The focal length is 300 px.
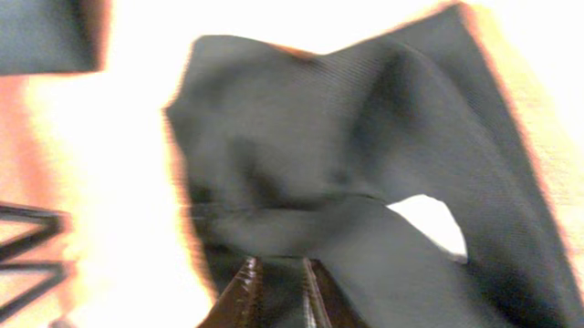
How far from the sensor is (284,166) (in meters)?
0.21

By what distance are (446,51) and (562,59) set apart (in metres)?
0.04

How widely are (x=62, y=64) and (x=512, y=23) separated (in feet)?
1.34

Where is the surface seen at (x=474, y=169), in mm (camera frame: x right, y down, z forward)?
(90, 3, 144)

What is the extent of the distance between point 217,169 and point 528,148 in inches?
8.26

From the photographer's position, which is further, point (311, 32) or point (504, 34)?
point (311, 32)

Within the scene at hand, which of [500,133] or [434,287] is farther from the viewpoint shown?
[434,287]

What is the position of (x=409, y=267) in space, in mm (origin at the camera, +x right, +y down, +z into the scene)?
(69, 60, 170)

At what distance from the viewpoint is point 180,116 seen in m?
0.28

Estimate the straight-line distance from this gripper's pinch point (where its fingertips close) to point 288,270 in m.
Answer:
0.14

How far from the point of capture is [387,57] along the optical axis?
0.16m

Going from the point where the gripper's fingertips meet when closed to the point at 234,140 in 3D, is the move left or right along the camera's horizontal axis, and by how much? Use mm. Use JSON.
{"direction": "left", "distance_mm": 43}

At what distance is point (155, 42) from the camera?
11.36 inches

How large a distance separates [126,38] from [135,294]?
1.139ft

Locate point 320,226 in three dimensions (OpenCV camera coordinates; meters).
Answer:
(0.022, 0.043, 0.203)

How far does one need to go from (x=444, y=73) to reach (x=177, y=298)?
36.1cm

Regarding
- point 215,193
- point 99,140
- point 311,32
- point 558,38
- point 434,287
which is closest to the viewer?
point 558,38

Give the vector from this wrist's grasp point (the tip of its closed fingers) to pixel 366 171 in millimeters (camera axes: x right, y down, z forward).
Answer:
(46, -30, 83)

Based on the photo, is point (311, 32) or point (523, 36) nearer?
point (523, 36)

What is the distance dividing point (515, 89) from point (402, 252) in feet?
0.33

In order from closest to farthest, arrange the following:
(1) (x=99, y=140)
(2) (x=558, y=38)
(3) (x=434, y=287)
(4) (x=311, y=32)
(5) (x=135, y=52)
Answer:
(2) (x=558, y=38), (3) (x=434, y=287), (4) (x=311, y=32), (5) (x=135, y=52), (1) (x=99, y=140)

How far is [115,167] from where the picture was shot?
39.2cm

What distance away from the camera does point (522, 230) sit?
0.441 feet

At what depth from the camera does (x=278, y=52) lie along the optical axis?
20.3 centimetres

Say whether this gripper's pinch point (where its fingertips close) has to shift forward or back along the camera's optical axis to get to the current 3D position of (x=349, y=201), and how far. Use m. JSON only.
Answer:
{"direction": "forward", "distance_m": 0.093}

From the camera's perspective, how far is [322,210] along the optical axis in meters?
0.20

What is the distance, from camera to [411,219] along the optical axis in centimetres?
16.7
